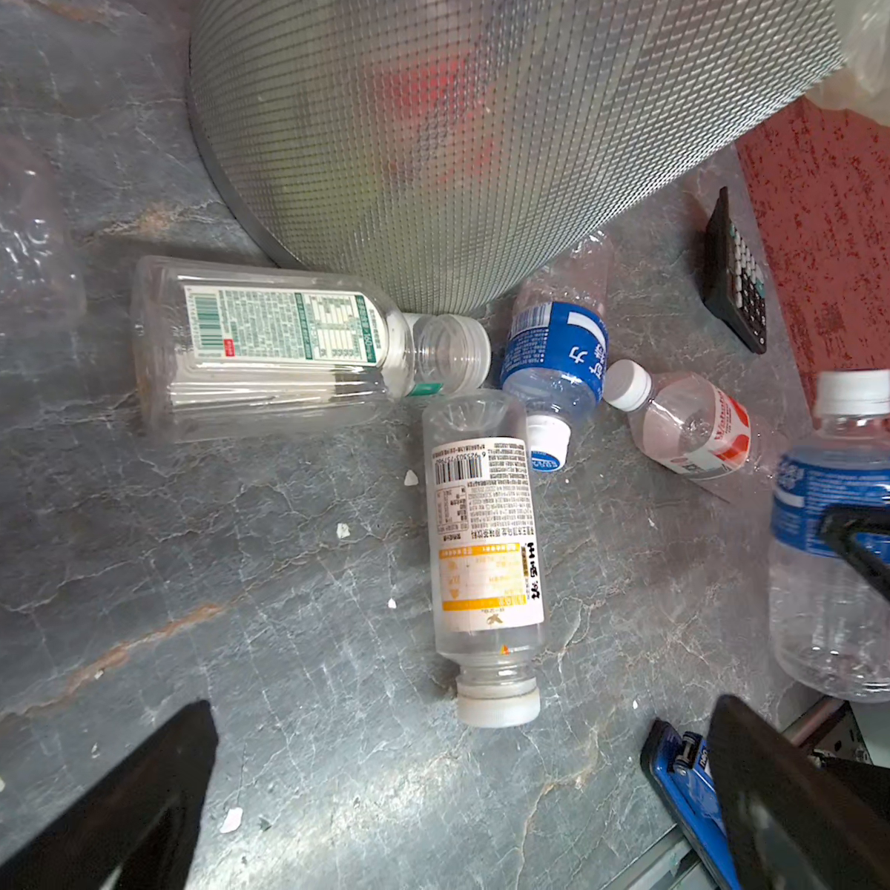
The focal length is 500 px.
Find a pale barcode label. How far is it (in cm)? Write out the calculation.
Position in the image: (463, 468)
Opposite edges: (435, 472), (488, 465)
Span in the image = sqrt((488 - 435)**2 + (472 - 465)**2) = 53 px
Actual span ~ 2.7 cm
Depth = focal length * actual span / span in the image = 500 * 2.7 / 53 = 25.5 cm
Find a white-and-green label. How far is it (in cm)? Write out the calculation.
Position in the image: (296, 325)
Opposite edges: (189, 322), (385, 329)
Span in the image = sqrt((385 - 189)**2 + (329 - 322)**2) = 196 px
Actual span ~ 7.6 cm
Depth = focal length * actual span / span in the image = 500 * 7.6 / 196 = 19.4 cm
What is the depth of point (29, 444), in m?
0.19
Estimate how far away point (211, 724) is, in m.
0.10
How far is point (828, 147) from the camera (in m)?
0.67
